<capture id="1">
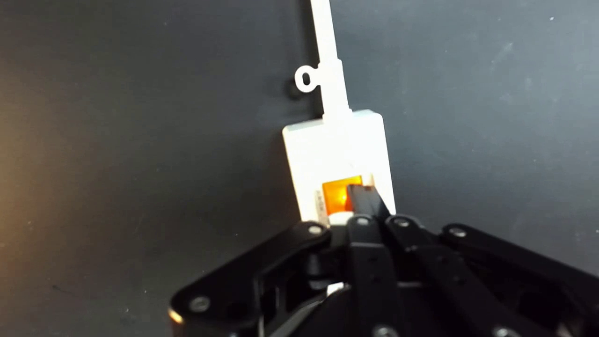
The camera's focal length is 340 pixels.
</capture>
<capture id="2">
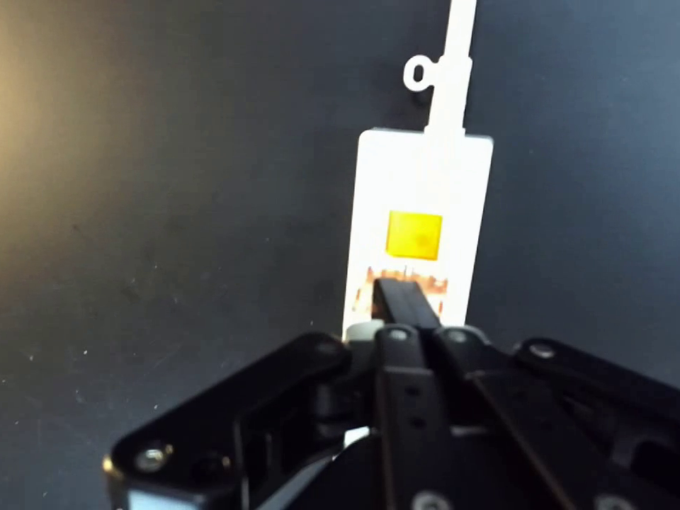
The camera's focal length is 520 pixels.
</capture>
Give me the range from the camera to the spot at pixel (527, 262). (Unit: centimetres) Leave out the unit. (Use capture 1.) 10.4
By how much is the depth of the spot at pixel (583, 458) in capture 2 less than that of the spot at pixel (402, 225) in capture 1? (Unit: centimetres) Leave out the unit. 4.5
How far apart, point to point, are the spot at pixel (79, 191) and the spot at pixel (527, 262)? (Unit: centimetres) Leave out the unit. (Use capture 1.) 22.8
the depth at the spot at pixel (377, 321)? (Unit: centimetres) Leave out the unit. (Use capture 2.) 15.2
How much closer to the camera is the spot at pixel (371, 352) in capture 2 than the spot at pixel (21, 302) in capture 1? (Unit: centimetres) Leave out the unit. 9.2
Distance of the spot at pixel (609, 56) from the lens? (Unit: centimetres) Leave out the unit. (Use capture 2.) 21.2
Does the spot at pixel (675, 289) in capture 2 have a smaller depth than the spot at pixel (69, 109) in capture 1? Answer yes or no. No
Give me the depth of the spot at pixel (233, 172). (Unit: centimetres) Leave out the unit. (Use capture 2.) 26.2
